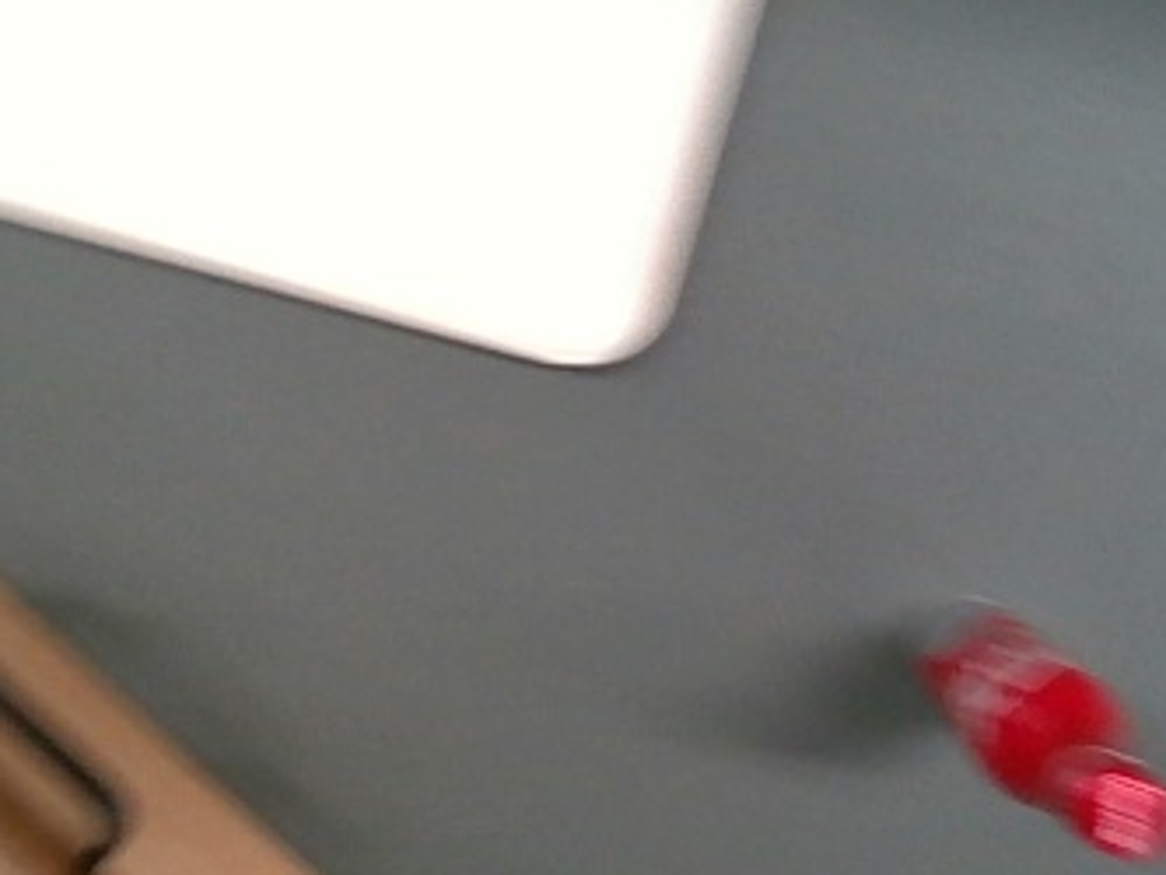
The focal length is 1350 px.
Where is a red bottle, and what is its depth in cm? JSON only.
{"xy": [1045, 726], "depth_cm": 46.6}
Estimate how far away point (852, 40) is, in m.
0.56
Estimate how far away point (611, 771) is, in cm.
60.7
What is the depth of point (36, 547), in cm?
60.0
